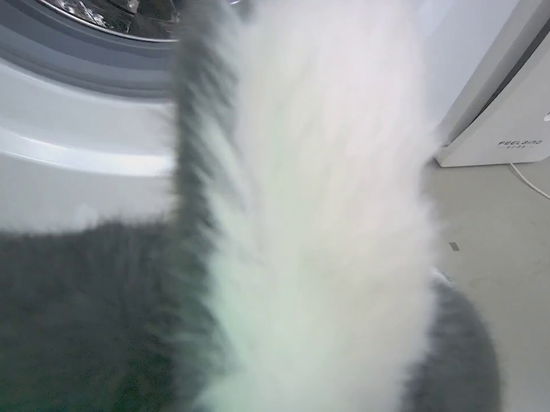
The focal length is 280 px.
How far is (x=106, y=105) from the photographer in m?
0.260

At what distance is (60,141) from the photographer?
279mm

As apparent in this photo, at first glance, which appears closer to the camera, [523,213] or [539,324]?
[539,324]

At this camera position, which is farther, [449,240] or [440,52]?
[449,240]

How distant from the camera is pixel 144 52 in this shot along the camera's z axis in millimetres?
272

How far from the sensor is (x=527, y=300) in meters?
0.508

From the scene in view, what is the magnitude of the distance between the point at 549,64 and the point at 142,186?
2.297 feet

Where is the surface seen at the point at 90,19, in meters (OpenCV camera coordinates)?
(-0.181, -0.184, 0.277)

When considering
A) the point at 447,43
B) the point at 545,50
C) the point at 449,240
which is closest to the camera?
the point at 447,43

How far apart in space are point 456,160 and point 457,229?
19.3cm

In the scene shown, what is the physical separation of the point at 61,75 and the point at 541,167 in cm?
111.5

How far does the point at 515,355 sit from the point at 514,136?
1.609 ft

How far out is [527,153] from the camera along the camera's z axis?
0.691m

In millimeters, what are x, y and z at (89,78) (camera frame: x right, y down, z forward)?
(-154, -106, 238)

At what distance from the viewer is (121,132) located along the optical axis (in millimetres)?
284

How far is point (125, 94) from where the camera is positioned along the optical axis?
254 mm

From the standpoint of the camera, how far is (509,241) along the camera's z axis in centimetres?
59.3

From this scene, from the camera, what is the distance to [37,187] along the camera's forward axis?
0.298m

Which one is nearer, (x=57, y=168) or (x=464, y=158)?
(x=57, y=168)

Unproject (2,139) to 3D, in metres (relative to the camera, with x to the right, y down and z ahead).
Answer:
(-0.242, -0.059, 0.257)

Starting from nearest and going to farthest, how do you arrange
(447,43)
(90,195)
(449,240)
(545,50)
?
(447,43) → (90,195) → (545,50) → (449,240)

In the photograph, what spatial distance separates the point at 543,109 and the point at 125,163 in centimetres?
79.9

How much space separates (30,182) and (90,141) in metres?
0.074
